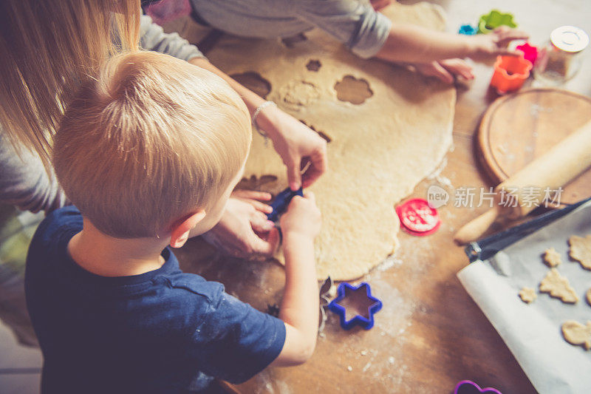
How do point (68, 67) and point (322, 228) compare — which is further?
point (322, 228)

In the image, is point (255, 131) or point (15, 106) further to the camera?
point (255, 131)

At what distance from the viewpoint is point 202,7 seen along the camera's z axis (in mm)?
1060

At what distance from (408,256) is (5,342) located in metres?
1.40

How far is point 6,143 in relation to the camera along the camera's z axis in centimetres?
63

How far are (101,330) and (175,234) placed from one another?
0.58 feet

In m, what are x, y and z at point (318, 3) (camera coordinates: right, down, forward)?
(0.05, -0.46, 0.92)

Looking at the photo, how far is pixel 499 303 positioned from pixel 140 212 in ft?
1.96

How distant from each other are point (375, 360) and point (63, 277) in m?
0.49

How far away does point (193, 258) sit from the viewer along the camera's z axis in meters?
0.75

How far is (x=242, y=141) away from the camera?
457mm

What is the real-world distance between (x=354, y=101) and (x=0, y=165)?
758 millimetres

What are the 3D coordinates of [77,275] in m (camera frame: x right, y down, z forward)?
(-0.29, 0.10, 0.50)

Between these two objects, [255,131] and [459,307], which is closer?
[459,307]

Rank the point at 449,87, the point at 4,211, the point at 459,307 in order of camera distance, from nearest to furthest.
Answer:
the point at 459,307 → the point at 4,211 → the point at 449,87

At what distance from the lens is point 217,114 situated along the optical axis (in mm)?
417

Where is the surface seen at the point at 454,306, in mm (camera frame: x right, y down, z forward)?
(287, 197, 688)

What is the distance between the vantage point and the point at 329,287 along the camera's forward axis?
699mm

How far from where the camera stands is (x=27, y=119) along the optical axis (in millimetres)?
438

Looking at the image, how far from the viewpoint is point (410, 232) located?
2.55 feet

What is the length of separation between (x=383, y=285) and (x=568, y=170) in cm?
43

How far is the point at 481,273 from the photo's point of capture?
26.8 inches

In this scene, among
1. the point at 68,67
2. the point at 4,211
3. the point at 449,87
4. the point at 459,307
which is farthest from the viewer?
the point at 449,87
